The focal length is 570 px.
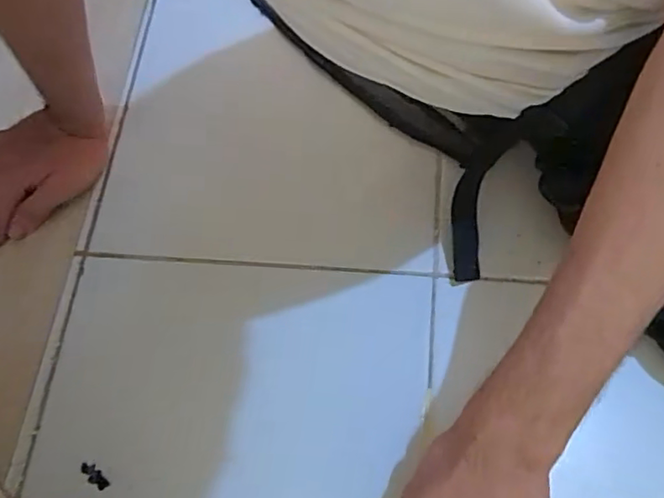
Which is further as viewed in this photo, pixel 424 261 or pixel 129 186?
pixel 129 186

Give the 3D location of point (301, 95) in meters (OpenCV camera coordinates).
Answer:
(-0.032, -0.171, 0.653)

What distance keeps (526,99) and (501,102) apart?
0.052 feet

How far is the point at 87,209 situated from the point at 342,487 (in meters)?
0.322

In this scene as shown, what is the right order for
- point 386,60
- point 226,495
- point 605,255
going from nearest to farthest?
point 605,255 → point 386,60 → point 226,495

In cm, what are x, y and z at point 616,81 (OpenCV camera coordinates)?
(16.2, -9.5, 32.0)

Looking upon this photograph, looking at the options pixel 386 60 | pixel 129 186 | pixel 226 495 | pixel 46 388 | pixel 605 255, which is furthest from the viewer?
pixel 129 186

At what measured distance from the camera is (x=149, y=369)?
460 mm

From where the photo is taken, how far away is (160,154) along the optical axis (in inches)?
22.60

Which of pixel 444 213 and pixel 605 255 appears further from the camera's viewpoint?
pixel 444 213

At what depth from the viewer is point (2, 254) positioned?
50.7 cm

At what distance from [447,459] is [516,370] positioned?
7.0 cm

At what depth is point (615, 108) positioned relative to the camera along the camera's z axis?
1.072 feet

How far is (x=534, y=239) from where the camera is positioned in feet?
1.500

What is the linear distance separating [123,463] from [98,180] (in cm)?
24.6

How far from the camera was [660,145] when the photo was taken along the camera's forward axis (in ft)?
0.795

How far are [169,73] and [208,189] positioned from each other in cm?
11.7

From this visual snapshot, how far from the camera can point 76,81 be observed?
0.453 m

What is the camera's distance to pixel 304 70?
2.129 feet

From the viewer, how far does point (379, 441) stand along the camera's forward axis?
419 millimetres

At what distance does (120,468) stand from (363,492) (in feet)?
0.596

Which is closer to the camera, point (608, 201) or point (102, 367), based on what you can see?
point (608, 201)

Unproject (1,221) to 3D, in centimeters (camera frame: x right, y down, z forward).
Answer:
(-27.6, -2.3, 50.3)
